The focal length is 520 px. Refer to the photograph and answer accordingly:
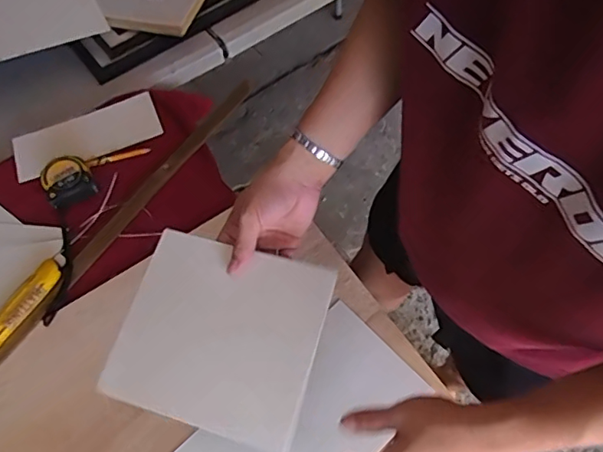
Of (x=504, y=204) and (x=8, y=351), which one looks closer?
(x=504, y=204)

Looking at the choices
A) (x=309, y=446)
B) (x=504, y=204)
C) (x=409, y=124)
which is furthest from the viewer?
(x=309, y=446)

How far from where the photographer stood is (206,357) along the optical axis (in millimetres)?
517

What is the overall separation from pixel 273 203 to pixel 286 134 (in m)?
1.295

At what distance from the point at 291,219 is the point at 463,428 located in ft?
0.838

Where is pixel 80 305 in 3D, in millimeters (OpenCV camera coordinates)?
(-281, 101, 667)

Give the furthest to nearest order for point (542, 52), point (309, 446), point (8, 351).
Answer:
point (8, 351)
point (309, 446)
point (542, 52)

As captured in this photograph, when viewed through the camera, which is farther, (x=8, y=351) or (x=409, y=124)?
(x=8, y=351)

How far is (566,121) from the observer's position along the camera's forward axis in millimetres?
269

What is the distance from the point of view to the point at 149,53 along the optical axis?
3.002 ft

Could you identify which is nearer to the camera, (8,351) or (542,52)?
(542,52)

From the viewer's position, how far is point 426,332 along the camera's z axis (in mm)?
1378

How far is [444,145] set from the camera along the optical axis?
40.0cm

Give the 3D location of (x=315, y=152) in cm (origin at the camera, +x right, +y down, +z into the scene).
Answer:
(1.4, -7.3, 52.0)

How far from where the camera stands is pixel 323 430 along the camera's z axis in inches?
22.85

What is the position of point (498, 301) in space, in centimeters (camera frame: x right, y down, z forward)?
(15.6, 6.0, 41.4)

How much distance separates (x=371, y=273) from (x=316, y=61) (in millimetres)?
1247

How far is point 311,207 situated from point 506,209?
22.5 centimetres

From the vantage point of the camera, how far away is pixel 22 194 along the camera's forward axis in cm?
76.0

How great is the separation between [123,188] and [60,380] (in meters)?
0.267

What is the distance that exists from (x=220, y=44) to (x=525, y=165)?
740 millimetres

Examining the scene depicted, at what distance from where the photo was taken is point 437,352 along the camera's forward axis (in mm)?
1361

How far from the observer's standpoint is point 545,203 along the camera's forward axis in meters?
0.327
